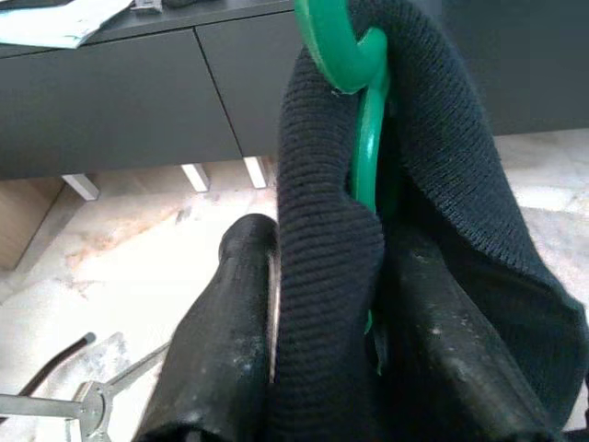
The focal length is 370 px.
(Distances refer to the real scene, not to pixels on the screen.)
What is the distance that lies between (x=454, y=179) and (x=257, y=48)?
635mm

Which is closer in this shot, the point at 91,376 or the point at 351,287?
the point at 351,287

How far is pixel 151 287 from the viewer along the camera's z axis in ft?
3.075

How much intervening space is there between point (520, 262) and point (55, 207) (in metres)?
1.380

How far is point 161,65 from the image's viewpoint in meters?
0.666

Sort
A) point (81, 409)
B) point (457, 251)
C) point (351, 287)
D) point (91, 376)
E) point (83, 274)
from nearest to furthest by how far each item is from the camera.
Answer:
point (351, 287) → point (457, 251) → point (81, 409) → point (91, 376) → point (83, 274)

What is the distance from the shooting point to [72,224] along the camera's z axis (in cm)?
113.0

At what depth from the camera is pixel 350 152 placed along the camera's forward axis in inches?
2.61

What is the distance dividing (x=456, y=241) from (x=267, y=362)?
4.9 centimetres

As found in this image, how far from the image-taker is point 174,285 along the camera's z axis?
92.9 cm

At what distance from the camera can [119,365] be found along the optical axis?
82.6 cm

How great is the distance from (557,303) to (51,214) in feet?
4.506

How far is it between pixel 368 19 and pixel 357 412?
67 millimetres

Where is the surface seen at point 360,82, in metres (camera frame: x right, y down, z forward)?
(0.012, -0.024, 0.063)

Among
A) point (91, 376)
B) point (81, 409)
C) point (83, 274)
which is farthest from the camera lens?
point (83, 274)

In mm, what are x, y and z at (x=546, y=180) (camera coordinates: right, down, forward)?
(645, -108, 918)

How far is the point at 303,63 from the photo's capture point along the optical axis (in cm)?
6.4

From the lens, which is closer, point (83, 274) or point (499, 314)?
point (499, 314)

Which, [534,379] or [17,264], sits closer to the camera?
[534,379]

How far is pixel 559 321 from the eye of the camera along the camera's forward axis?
0.084m

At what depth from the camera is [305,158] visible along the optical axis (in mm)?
61

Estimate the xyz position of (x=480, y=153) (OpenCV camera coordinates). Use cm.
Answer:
(3.8, -1.4, 7.3)

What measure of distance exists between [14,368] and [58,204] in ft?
1.722
